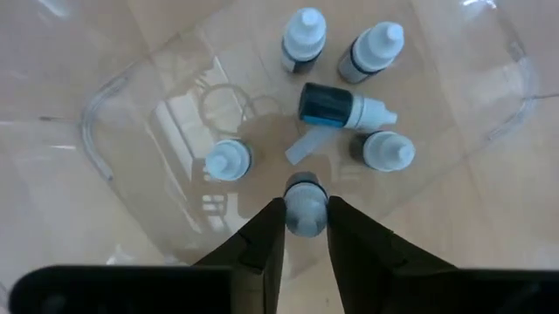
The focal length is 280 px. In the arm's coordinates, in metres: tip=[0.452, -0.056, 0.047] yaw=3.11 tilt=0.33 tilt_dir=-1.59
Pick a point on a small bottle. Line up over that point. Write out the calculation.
Small bottle: pixel (305, 209)
Where the gripper would land: (307, 209)
Offset right in the image ≈ -0.002 m
Offset up in the image ≈ 0.003 m
Image right, in the arm's axes = (cos(yaw), sin(yaw)) = (cos(3.11), sin(3.11)) = (-1.000, 0.032)
Image up, in the arm's axes = (-sin(yaw), cos(yaw)) = (-0.032, -1.000)
Move = offset right * image right + offset up * image up = -0.002 * (-1.000, 0.032) + 0.003 * (-0.032, -1.000) = (0.002, -0.003) m
New position = tip + move = (0.452, -0.056) + (0.002, -0.003) = (0.454, -0.059) m
Length of the move = sqrt(0.002^2 + (-0.003)^2) = 0.004 m
Lined up before the move (within 0.02 m)? 0.004 < 0.02, so yes
